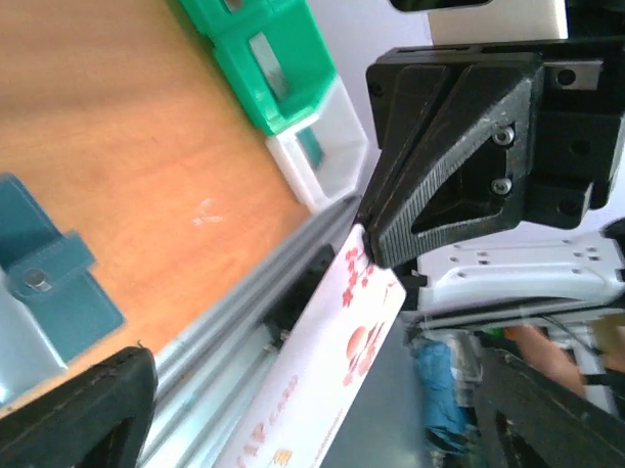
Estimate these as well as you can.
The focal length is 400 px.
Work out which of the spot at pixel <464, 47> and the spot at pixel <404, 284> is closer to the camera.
the spot at pixel <464, 47>

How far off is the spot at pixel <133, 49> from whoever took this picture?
35.3 centimetres

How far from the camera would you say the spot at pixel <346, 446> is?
51.7 centimetres

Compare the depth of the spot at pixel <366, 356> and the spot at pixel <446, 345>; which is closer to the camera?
the spot at pixel <366, 356>

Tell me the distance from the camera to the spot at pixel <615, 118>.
13.2 centimetres

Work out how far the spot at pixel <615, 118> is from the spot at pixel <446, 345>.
74.2 centimetres

